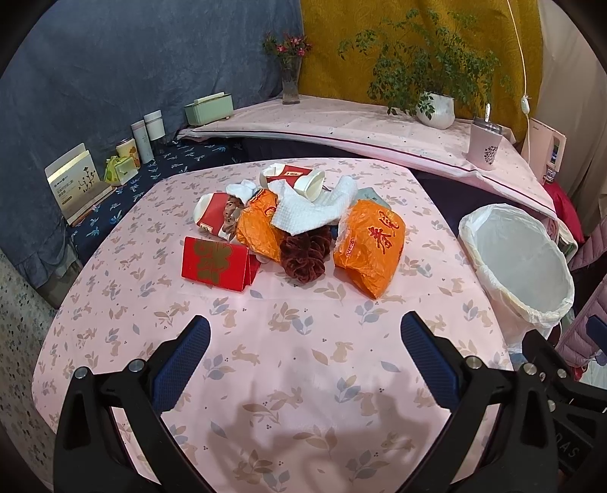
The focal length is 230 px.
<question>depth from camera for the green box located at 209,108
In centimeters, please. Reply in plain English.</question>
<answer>In camera coordinates, the green box located at 209,108 has a depth of 78.5 cm.</answer>
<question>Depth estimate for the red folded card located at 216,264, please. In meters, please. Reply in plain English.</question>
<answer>In camera coordinates, the red folded card located at 216,264 has a depth of 0.255 m.</answer>
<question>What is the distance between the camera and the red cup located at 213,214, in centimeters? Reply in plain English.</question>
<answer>Seen from the camera, the red cup located at 213,214 lies at a depth of 32.4 cm.</answer>
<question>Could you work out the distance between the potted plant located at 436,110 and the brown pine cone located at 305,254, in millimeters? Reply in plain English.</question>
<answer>From the potted plant located at 436,110 to the brown pine cone located at 305,254 it is 787 mm.</answer>
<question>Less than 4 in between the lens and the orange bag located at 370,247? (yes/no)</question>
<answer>no</answer>
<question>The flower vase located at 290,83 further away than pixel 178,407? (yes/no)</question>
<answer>yes</answer>
